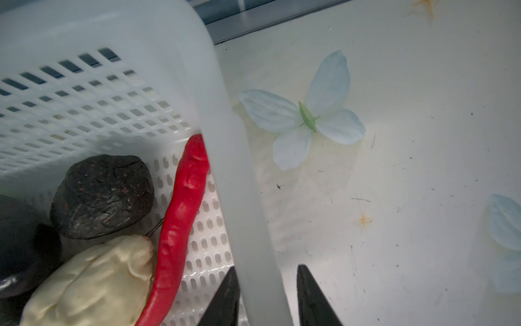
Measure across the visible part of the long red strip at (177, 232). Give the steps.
True size ≈ 2.2 cm
Edge pixels: (162, 228), (188, 235)
Apparent size = √((188 − 162)² + (235 − 228)²) = 27 px
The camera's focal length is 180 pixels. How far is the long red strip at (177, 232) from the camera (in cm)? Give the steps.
Distance = focal length × true size / apparent size = 180 × 2.2 / 27 = 14.7 cm
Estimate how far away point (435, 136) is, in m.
0.17
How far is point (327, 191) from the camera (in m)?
0.17
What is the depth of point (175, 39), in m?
0.08
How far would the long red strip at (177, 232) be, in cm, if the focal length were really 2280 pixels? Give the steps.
Distance = focal length × true size / apparent size = 2280 × 2.2 / 27 = 185.8 cm
